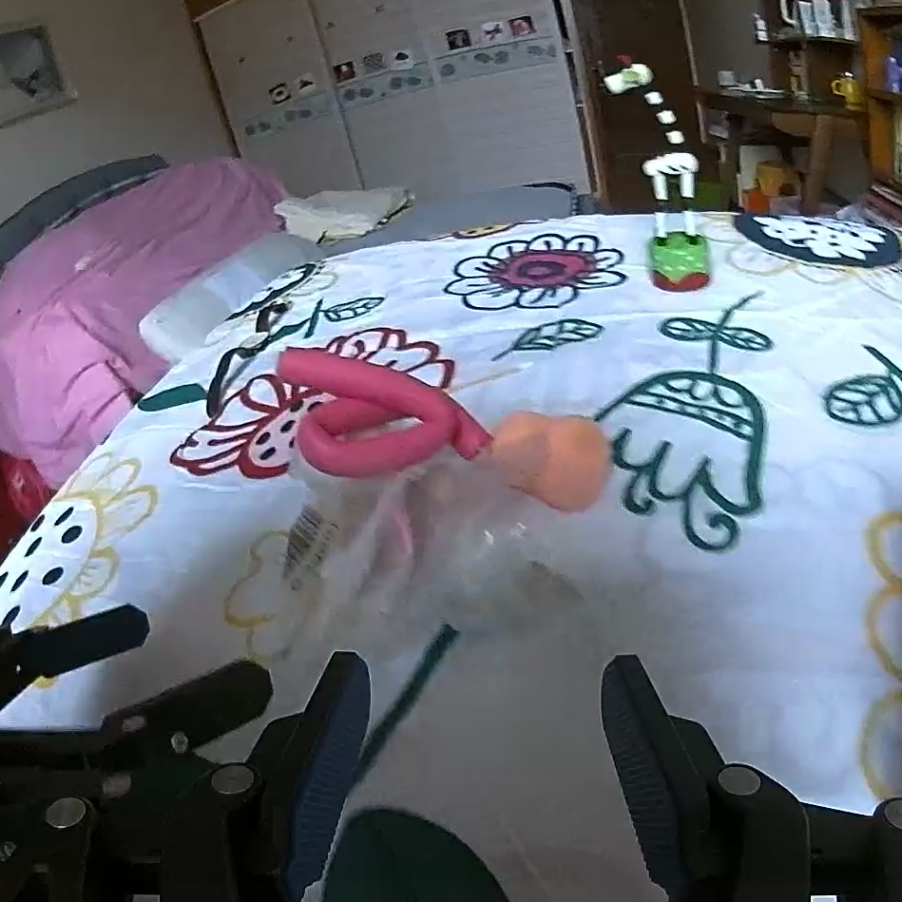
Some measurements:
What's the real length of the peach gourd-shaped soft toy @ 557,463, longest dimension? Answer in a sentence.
The longest side of the peach gourd-shaped soft toy @ 557,463 is approximately 2.0 inches.
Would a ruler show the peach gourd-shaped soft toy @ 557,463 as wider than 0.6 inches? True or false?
True
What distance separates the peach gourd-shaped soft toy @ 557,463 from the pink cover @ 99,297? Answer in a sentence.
The straight-line distance between the peach gourd-shaped soft toy @ 557,463 and the pink cover @ 99,297 is 61.3 inches.
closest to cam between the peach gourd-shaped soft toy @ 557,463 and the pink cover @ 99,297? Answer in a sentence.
Of the peach gourd-shaped soft toy @ 557,463 and the pink cover @ 99,297, the shallower in depth is the peach gourd-shaped soft toy.
